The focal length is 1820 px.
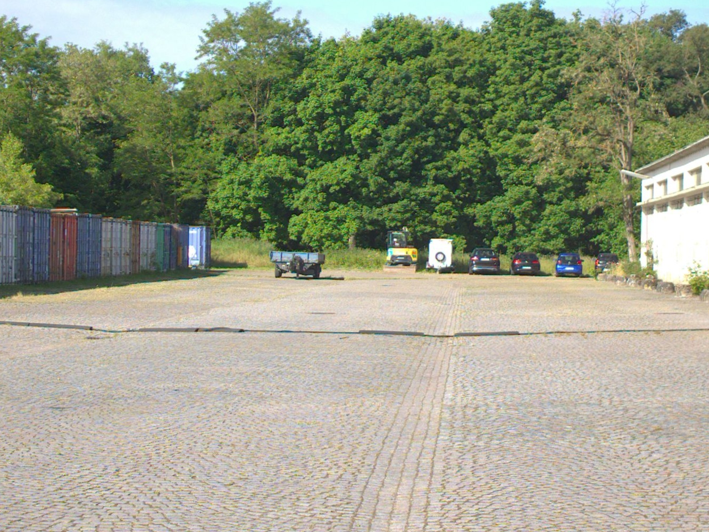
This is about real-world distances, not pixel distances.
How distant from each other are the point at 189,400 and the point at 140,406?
870 millimetres

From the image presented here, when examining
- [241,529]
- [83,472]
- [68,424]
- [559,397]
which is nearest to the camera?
[241,529]

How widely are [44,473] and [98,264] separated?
59.5 m

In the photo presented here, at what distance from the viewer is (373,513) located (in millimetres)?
10547

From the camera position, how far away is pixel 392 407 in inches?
700

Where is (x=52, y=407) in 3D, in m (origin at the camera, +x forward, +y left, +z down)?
(16.37, 2.72, 1.26)

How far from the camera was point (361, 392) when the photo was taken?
63.4 ft

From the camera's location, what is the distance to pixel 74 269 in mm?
66164

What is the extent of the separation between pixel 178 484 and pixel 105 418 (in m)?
4.03

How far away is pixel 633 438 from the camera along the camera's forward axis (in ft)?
48.1

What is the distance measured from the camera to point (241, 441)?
1393cm

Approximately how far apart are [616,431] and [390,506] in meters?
4.70

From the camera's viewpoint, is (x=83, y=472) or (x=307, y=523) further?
(x=83, y=472)

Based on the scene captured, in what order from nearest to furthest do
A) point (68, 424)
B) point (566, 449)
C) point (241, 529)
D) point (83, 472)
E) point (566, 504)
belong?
point (241, 529)
point (566, 504)
point (83, 472)
point (566, 449)
point (68, 424)

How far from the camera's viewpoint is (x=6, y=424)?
14.7 m

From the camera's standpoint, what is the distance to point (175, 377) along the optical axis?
66.6 ft

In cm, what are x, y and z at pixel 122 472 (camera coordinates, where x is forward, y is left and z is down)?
(1181, 151, 133)

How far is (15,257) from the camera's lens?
57.2 m

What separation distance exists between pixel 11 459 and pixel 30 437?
4.47 ft

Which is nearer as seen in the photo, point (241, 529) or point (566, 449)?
point (241, 529)

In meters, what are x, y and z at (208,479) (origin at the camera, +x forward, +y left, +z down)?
(11.61, 0.93, 1.35)

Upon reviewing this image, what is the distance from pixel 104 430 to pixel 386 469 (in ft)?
9.14

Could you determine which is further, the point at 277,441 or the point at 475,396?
the point at 475,396
